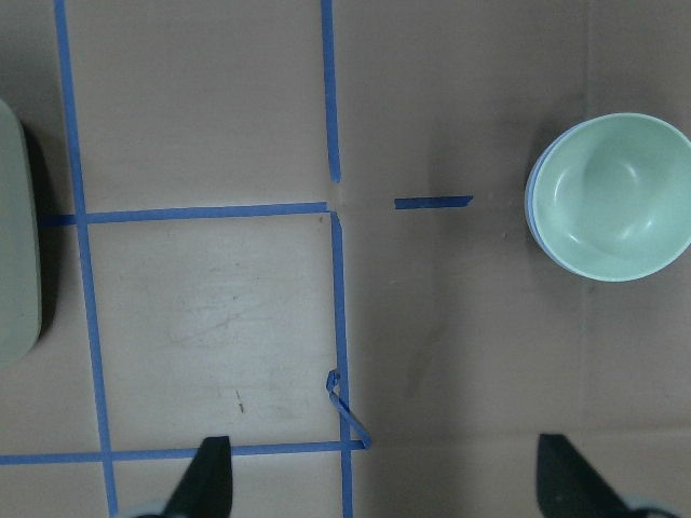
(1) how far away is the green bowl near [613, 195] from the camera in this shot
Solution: 18.2 in
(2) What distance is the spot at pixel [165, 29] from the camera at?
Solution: 17.7 in
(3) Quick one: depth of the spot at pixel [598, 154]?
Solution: 17.9 in
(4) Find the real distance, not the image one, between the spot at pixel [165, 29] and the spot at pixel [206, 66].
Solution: 1.9 in
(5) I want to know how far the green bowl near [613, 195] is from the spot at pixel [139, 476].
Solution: 21.1 in
